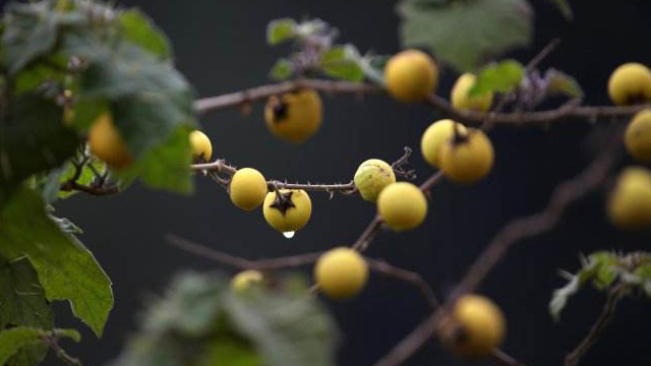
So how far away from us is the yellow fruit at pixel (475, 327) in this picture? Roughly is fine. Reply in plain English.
Roughly 23 in from the viewpoint.
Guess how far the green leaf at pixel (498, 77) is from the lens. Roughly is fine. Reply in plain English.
That's 26 in.
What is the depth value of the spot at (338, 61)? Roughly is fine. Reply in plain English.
It's roughly 26 in from the lens.
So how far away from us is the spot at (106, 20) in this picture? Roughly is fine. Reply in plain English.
Estimated at 26 in.
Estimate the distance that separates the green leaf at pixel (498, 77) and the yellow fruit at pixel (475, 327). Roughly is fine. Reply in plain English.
About 5 in apart.
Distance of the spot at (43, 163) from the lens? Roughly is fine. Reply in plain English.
Somewhere near 26 in.
